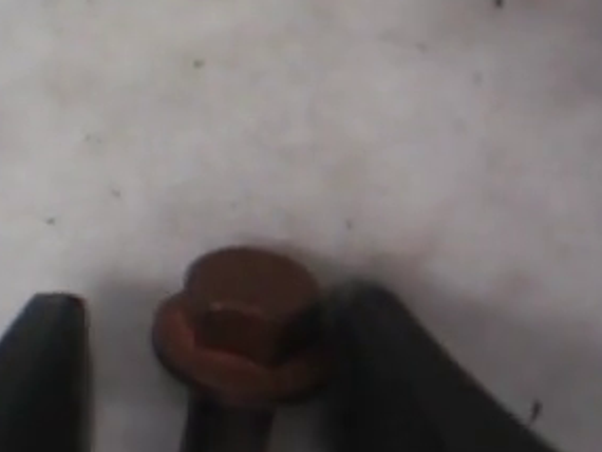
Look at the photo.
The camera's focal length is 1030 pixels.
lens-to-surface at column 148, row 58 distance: 4.4 inches
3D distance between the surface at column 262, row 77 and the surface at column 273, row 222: 0.7 inches
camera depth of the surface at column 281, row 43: 4.3 inches
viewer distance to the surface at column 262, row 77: 4.4 inches
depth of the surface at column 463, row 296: 4.6 inches
